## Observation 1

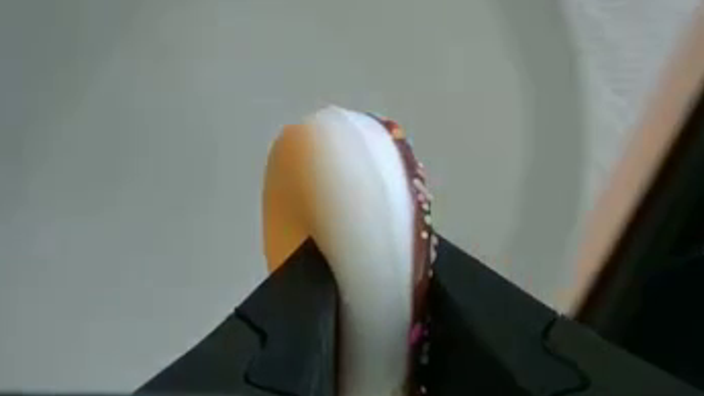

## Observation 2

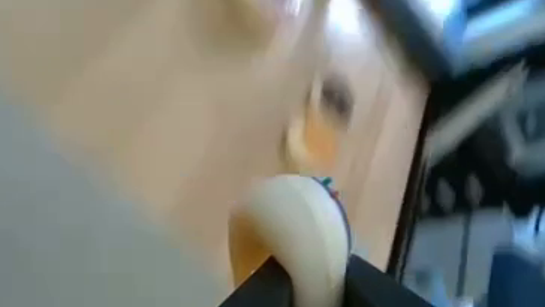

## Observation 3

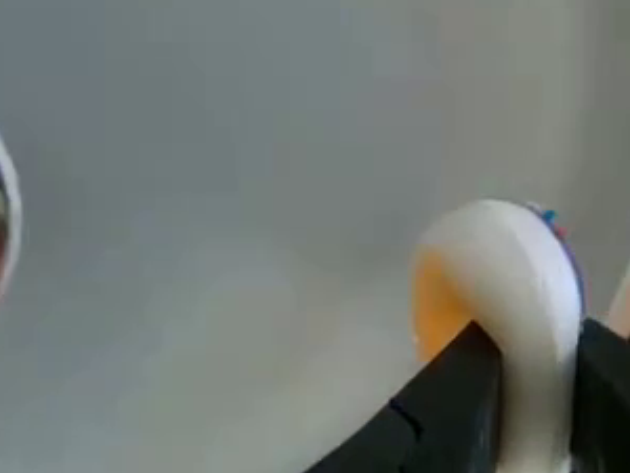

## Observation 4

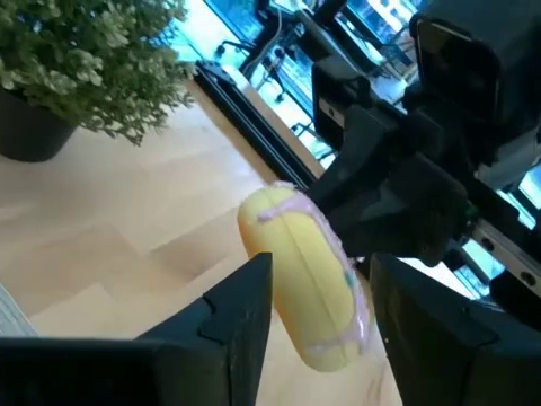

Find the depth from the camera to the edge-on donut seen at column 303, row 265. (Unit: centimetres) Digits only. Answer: 11.7
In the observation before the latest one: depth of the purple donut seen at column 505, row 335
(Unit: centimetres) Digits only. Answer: 8.7
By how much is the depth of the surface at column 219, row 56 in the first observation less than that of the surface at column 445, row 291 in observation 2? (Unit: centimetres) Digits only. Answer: 216.2
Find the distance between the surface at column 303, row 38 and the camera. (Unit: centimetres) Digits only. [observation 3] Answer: 11.2
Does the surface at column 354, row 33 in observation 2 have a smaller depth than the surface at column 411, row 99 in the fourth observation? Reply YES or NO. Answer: NO
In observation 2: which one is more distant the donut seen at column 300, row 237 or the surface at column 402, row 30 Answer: surface at column 402, row 30
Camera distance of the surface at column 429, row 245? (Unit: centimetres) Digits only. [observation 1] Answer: 9.3
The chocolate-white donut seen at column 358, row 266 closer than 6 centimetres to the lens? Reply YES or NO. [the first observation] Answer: NO
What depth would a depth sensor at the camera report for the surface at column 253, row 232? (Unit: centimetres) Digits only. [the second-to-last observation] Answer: 12.4
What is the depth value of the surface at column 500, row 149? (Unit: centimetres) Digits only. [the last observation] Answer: 16.5
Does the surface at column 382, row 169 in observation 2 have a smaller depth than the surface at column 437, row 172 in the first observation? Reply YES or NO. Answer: NO
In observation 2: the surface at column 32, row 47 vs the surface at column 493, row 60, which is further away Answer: surface at column 493, row 60
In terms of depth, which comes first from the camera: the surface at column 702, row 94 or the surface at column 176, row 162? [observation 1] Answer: surface at column 176, row 162
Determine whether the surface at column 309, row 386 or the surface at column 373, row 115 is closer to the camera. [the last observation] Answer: surface at column 373, row 115
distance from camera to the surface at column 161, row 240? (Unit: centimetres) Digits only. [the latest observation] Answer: 37.9
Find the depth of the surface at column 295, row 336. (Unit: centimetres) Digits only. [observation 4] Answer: 12.0
